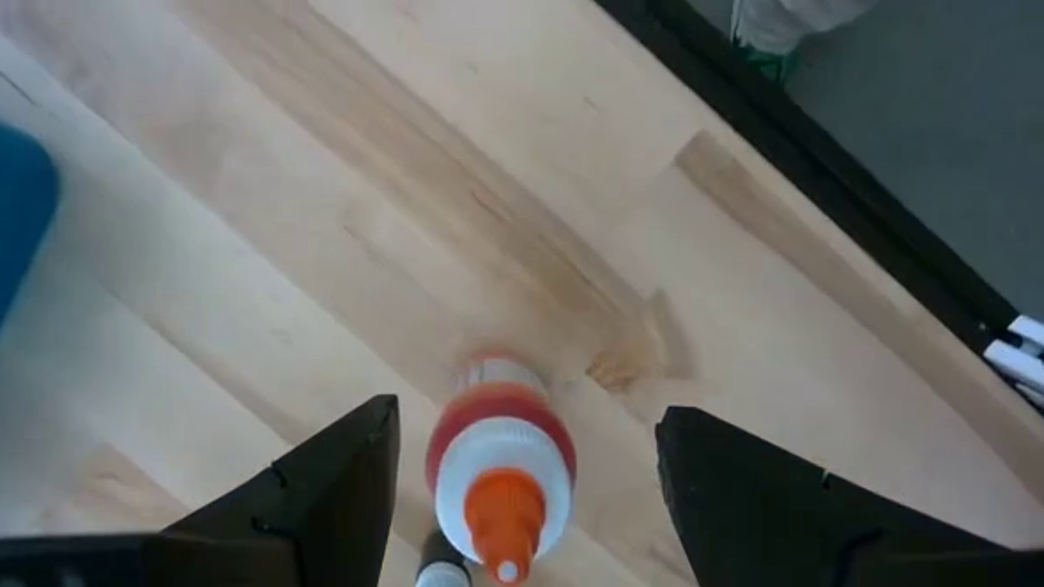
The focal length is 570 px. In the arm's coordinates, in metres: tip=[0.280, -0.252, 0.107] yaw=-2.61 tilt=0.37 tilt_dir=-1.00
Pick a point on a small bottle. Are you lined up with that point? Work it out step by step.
Small bottle: pixel (499, 451)
Where the gripper would land: (534, 420)
Error right in the picture: about -0.007 m
Error up in the picture: about -0.005 m
Picture right, in the arm's axes = (cos(yaw), sin(yaw)) = (cos(-2.61), sin(-2.61)) = (-0.862, -0.507)
Picture up, in the arm's axes = (-sin(yaw), cos(yaw)) = (0.507, -0.862)
Move = error right * picture right + error up * picture up = -0.007 * (-0.862, -0.507) + (-0.005) * (0.507, -0.862) = (0.003, 0.008) m
New position = tip + move = (0.280, -0.252) + (0.003, 0.008) = (0.283, -0.244) m
Distance to move = sqrt(0.003^2 + 0.008^2) = 0.009 m
Lined up (within 0.02 m)? 0.009 < 0.02, so yes
